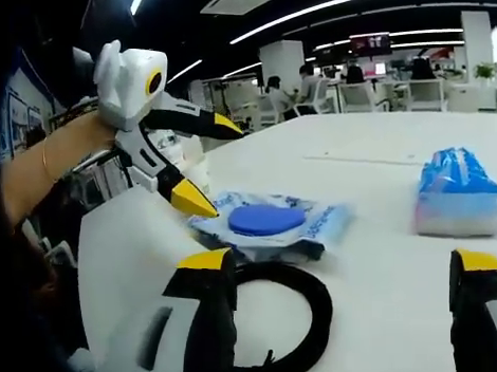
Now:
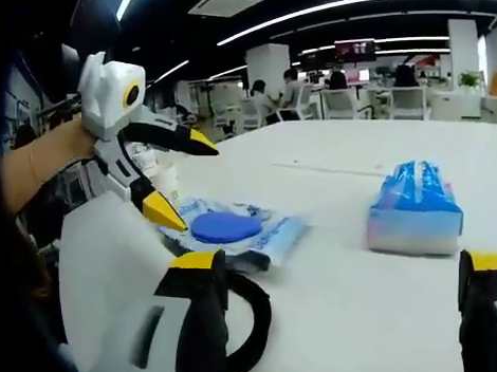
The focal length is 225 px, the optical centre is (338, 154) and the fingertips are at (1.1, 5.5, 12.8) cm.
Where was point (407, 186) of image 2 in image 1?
[453, 170]
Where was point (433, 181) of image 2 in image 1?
[475, 165]
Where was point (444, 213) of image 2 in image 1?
[489, 195]
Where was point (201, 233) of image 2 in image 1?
[240, 226]
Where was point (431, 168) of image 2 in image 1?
[470, 154]
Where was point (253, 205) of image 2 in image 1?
[291, 196]
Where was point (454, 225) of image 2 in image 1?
out of view
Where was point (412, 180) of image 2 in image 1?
[457, 164]
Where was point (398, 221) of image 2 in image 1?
[446, 204]
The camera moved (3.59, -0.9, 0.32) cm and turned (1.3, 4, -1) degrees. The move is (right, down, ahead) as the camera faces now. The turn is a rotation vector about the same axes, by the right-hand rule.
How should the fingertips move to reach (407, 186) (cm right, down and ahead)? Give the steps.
In image 1: (453, 170)
Lens distortion: too large to triangulate
Depth by eye ≈ 22.1 cm
Right of the camera ≈ 7.0 cm
Down from the camera ≈ 3.3 cm
From the fingertips = (right, down, depth) − fingertips = (7.0, 3.3, 22.1) − (1.1, 5.5, 12.8) = (5.9, -2.2, 9.3) cm
Is that point where the fingertips would close? no
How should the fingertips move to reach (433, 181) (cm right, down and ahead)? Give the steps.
In image 1: (475, 165)
Lens distortion: too large to triangulate
Depth by eye ≈ 23.1 cm
Right of the camera ≈ 10.4 cm
Down from the camera ≈ 3.0 cm
From the fingertips = (right, down, depth) − fingertips = (10.4, 3.0, 23.1) − (1.1, 5.5, 12.8) = (9.3, -2.5, 10.3) cm
Is that point where the fingertips would close? no
